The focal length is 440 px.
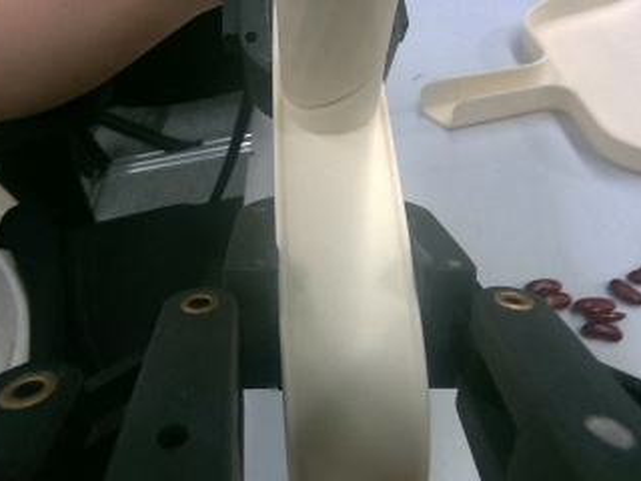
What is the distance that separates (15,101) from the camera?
28.4 cm

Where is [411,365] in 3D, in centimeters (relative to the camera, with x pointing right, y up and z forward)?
(1.5, -2.1, 7.5)

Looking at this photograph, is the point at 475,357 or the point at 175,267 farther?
the point at 175,267

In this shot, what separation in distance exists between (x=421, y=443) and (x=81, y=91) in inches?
12.67

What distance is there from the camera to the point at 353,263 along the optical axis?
0.083 m

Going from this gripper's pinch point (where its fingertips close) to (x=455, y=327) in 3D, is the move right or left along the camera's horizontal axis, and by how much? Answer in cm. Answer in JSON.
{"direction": "right", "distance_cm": 2.1}

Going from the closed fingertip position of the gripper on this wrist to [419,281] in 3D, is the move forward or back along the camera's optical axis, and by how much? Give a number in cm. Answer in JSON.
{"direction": "back", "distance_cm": 3.1}

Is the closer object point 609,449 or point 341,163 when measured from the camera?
point 609,449

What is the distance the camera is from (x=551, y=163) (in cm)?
25.9

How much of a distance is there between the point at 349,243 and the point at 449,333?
0.98 inches

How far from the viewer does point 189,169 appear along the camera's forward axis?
1.271 m

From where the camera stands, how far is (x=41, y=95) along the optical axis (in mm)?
286

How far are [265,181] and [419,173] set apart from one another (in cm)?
10.1

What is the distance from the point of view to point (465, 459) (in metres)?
0.176

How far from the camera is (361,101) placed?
0.093 m

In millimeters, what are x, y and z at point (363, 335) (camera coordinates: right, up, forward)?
(7, -17, 77)

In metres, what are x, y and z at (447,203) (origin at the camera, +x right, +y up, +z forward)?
(0.073, 0.021, 0.255)

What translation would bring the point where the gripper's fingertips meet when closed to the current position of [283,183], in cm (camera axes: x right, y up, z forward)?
(-1.1, 1.8, -2.1)

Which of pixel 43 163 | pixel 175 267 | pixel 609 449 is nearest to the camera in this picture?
pixel 609 449

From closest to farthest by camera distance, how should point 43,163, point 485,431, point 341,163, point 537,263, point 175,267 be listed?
point 485,431 < point 341,163 < point 537,263 < point 175,267 < point 43,163

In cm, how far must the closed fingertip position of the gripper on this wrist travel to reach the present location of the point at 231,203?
22.9

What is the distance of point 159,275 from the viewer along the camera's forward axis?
0.974 feet

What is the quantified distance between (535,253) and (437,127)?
0.111 m

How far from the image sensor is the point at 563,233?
9.07 inches

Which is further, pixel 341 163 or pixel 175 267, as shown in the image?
pixel 175 267

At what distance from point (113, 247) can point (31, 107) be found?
4.44 inches

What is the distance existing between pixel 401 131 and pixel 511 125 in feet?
0.226
